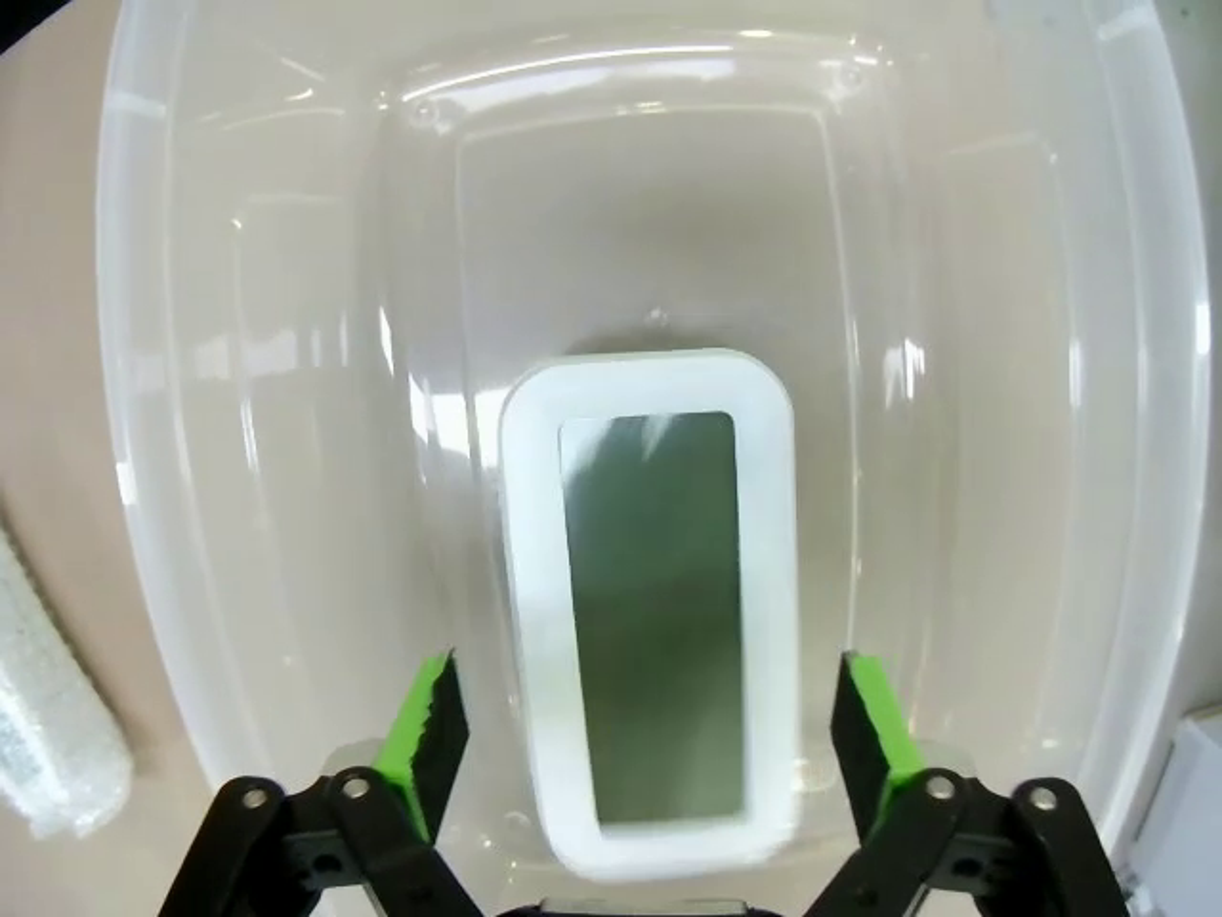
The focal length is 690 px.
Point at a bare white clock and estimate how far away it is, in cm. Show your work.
Position in the image: (652, 614)
Opposite edges: (514, 620), (796, 610)
Span in the image = sqrt((796 - 514)^2 + (620 - 610)^2) = 282 px
Actual span: about 7.0 cm
Depth = focal length * actual span / span in the image = 690 * 7.0 / 282 = 17.1 cm
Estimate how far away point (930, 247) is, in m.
0.187
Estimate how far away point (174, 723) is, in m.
0.249
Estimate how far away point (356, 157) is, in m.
0.194
